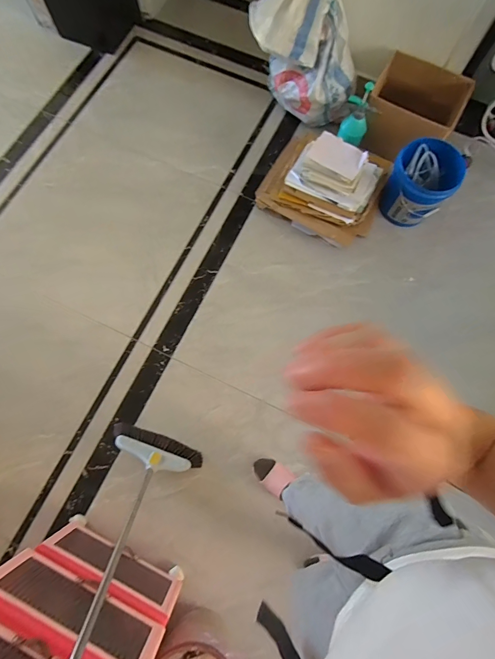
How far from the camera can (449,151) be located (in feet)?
4.47

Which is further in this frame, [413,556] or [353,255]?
[353,255]

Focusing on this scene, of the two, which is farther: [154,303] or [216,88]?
[216,88]

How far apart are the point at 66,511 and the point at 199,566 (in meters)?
0.50

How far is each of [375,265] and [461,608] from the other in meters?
1.42

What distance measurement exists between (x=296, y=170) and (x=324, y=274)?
44.9 cm

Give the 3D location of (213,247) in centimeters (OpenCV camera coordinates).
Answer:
(-14.7, -35.8, 152.2)

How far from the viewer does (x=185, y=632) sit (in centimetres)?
95.7

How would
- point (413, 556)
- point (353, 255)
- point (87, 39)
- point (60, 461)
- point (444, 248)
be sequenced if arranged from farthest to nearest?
point (87, 39), point (444, 248), point (353, 255), point (60, 461), point (413, 556)

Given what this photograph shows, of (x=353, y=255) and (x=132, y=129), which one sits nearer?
(x=353, y=255)

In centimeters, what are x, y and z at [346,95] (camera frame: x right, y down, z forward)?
(44.4, -105.5, 156.3)

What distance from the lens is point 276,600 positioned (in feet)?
3.81

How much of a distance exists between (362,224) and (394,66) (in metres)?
0.75

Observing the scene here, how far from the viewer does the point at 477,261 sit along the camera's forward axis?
1771 mm

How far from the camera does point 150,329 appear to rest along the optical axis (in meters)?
1.41

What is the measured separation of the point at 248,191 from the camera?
1601mm

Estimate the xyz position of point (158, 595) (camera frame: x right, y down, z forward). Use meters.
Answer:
(-0.247, 0.739, 0.965)

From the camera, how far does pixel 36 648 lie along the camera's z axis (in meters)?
0.62

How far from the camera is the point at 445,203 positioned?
1.51m

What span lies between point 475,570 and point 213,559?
1177 mm

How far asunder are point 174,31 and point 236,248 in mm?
1356

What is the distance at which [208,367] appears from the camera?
133.9 centimetres

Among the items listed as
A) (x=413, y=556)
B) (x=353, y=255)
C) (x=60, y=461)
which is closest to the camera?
(x=413, y=556)
